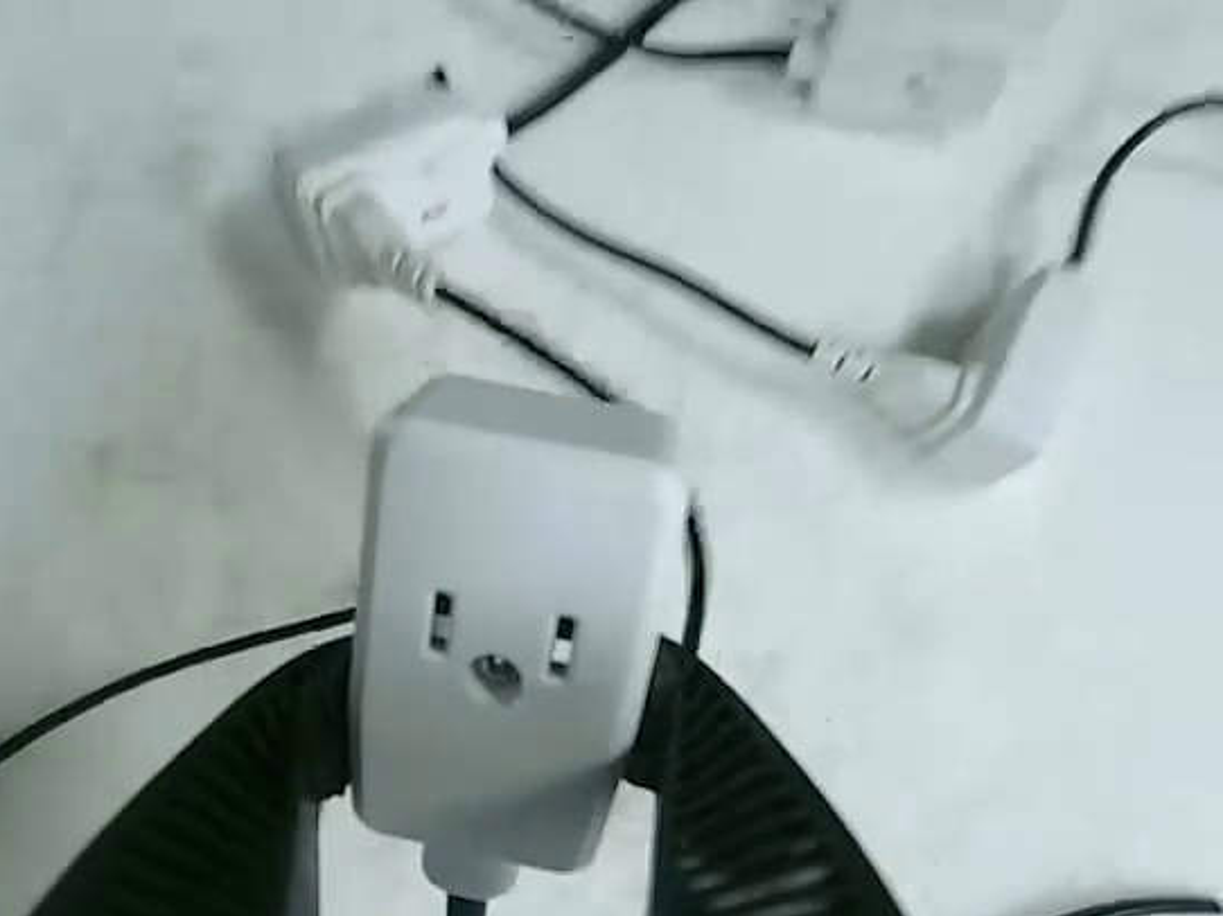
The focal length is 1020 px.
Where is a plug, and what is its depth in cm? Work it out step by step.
Position in the image: (529, 508)
Edge pixels: (358, 623), (653, 663)
Size in pixels = sqrt((653 - 358)^2 + (663 - 623)^2) = 298 px
Physical size ≈ 3.4 cm
Depth = focal length * physical size / size in pixels = 1020 * 3.4 / 298 = 11.6 cm
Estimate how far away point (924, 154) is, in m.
0.292
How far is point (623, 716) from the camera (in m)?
0.117
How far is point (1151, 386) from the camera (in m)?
0.278
